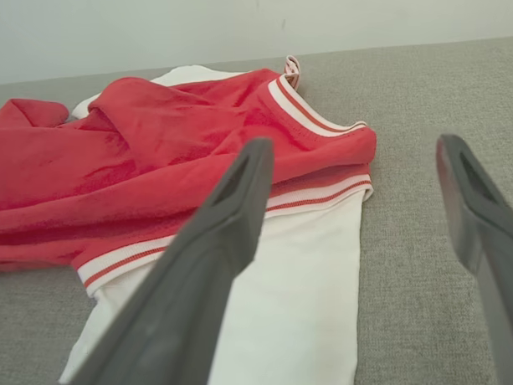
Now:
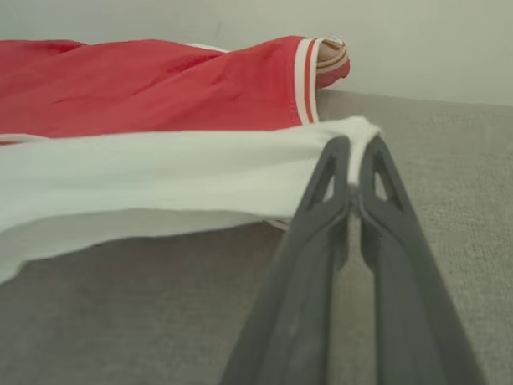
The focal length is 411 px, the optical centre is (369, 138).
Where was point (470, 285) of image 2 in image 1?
[500, 120]
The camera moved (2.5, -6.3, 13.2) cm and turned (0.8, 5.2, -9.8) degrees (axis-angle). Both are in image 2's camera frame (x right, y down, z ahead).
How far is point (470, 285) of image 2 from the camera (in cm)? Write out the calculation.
Match in image 1: (500, 120)
Lens distortion: small
Corrected for the turn = (500, 120) rotated by (-0.8, -5.2, 9.8) degrees = (461, 145)
Shift in y = 145 - 285 = -140 px
Pixels from centre = 145 - 138 = 7 px
Depth = (focal length * move down - pixels from centre * move ahead) / shift = (411 * (-6.3) - 7 * 13.2) / (-140) = (-2589.3 - 92.4) / (-140) = -2681.7 / (-140) = 19.2 cm
